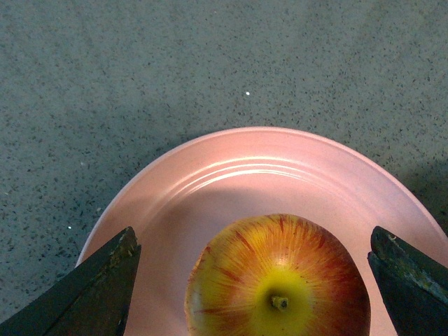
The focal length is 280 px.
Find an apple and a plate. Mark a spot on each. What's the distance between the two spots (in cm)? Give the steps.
Apple: pixel (280, 279), depth ≈ 10.0 cm
Plate: pixel (230, 168), depth ≈ 18.1 cm
Difference across the image ≈ 4.4 cm
Depth difference = 18.1 - 10.0 = 8.1 cm
Straight-line distance = √(difference across the image² + depth difference²) = √(4.4² + 8.1²) = 9.2 cm
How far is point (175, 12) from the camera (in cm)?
28.0
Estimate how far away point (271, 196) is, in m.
0.182
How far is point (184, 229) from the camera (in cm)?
16.9
